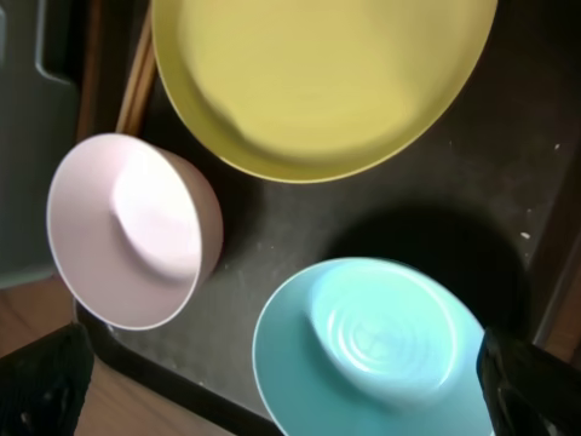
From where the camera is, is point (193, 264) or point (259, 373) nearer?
point (259, 373)

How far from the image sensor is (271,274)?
0.253 meters

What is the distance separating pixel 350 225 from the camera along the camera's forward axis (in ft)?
0.756

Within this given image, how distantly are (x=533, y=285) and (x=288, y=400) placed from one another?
144 mm

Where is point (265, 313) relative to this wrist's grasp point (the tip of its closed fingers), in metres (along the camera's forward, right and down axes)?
(0.111, -0.010, 0.015)

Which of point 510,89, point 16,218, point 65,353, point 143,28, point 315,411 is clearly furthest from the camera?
point 16,218

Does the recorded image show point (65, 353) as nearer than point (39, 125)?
Yes

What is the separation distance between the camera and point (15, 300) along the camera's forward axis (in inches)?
13.87

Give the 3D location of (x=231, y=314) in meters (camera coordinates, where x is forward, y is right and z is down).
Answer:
(0.268, -0.040, 0.066)

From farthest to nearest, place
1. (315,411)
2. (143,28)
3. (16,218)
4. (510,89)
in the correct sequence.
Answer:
(16,218) → (143,28) → (315,411) → (510,89)

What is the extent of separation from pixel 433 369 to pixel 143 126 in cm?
24.1

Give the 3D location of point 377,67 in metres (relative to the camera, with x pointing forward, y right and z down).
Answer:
(0.210, 0.046, -0.081)

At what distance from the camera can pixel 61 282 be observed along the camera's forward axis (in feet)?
1.073

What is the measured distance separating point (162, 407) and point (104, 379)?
2.40 inches

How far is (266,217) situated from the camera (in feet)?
0.815

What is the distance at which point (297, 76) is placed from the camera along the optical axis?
0.743 ft

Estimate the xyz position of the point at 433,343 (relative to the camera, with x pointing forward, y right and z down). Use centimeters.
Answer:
(22.0, 8.0, 7.0)

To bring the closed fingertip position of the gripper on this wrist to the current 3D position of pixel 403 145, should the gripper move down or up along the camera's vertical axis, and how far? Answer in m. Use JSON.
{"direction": "up", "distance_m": 0.070}

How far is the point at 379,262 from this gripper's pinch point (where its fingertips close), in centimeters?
9.8

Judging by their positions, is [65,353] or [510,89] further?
[510,89]

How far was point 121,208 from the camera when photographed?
0.929 feet

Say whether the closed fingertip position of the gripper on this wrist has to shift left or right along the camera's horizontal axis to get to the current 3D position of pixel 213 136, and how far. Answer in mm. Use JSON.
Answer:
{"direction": "left", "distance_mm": 44}

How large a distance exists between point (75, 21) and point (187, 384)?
0.276 meters

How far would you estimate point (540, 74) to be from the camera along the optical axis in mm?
188

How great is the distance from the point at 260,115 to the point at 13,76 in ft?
0.530

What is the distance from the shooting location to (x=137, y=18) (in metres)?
0.258

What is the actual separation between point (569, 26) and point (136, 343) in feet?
1.096
